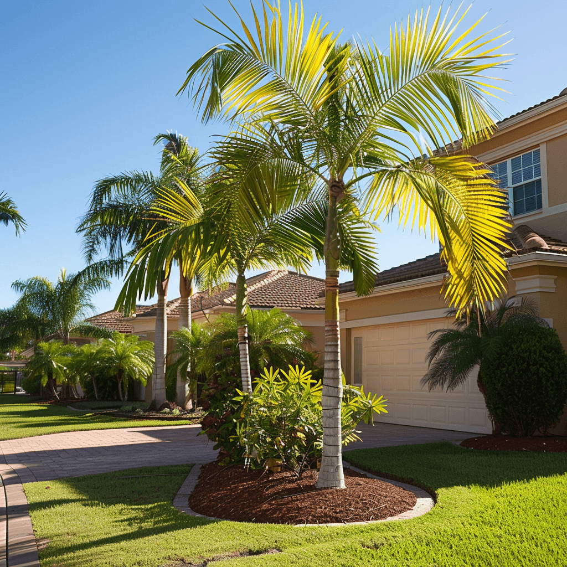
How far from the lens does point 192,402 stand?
19.0 metres

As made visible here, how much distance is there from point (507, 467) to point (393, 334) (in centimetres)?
743

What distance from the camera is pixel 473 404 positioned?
12.1m

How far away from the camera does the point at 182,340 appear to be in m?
17.1

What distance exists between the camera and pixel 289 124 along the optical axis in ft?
20.1

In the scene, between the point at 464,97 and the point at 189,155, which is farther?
the point at 189,155

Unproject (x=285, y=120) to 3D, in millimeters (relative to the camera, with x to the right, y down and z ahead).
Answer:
(28, -1839, 6113)

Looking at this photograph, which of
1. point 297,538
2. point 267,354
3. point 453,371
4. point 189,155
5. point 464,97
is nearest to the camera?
point 297,538

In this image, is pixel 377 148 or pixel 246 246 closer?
pixel 377 148

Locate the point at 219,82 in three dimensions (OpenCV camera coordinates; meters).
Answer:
(-0.69, -2.17, 5.83)

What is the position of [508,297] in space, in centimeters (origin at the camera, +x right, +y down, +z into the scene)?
(452, 28, 1084)

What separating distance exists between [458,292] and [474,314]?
427cm

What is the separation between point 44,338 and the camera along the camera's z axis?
33.0 meters

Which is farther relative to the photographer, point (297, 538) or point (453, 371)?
point (453, 371)

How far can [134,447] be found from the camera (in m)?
11.2

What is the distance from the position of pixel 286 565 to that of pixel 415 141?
14.3 feet

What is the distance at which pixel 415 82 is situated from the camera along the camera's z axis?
18.9ft

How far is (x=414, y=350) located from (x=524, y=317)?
4.49 metres

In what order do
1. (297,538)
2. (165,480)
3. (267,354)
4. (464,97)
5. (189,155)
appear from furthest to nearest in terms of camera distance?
(189,155), (267,354), (165,480), (464,97), (297,538)

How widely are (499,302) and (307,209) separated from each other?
5310mm

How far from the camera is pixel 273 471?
6.62 m

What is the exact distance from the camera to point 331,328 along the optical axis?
5.85 metres

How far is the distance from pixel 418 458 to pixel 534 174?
25.5ft
